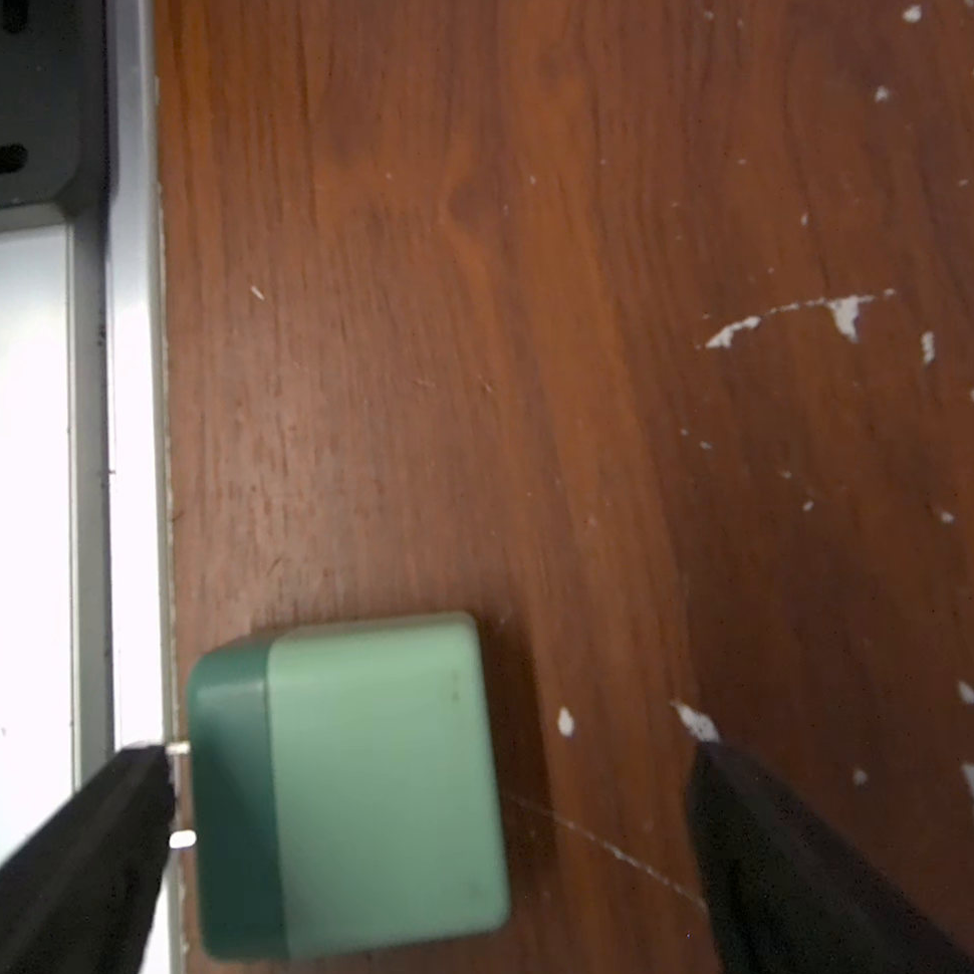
**Question:** What's the lateral misalignment of the aluminium rail at (25,423) relative to the jaws? Answer in cm. A rough figure will do.
**Answer:** Left: 8 centimeters.

**Question:** In the wrist-mounted camera's picture, how far above or below the tool's aim does the aluminium rail at (25,423) appear? Answer in cm. A rough figure will do.
**Answer:** Up: 2 centimeters.

**Question:** Under 2 centimeters from my fingertips to the mint green plug at (370,788)?
**Answer:** Yes.

**Question:** tcp to the aluminium rail at (25,423) along the approach axis, how far
Answer in cm. A rough figure will do.
**Answer:** 6 centimeters.

